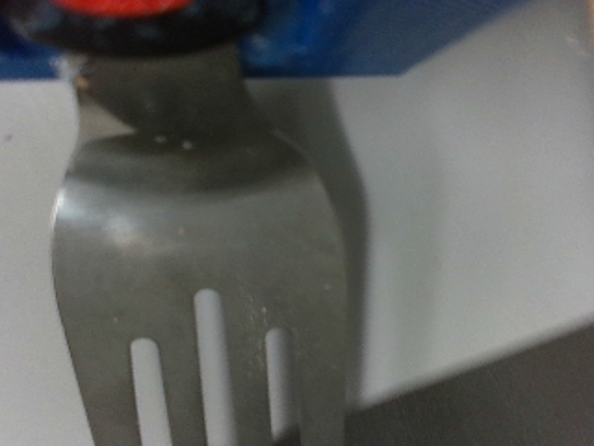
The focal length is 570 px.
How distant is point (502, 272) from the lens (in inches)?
4.54

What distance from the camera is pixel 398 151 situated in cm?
9.9

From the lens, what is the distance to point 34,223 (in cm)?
9.9

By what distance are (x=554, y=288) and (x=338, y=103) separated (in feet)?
0.205

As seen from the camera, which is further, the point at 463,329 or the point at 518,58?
the point at 463,329

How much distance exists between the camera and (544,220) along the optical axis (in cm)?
11.0

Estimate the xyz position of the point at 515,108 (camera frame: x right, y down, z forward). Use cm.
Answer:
(3.6, -1.9, 9.8)

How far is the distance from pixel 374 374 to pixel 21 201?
0.258 ft

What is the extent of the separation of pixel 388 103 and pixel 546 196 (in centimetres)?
3.7

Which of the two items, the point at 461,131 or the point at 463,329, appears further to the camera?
the point at 463,329

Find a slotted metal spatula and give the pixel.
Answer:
(205, 261)

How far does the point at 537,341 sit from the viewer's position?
126 millimetres

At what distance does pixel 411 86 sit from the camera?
9.4cm

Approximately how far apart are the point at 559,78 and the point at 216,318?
0.074 meters

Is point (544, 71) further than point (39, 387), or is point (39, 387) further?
point (39, 387)

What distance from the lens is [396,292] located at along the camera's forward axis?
0.377 feet

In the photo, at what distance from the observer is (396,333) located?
4.74 inches

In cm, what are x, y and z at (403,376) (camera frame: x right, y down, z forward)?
(2.2, 3.5, 12.7)
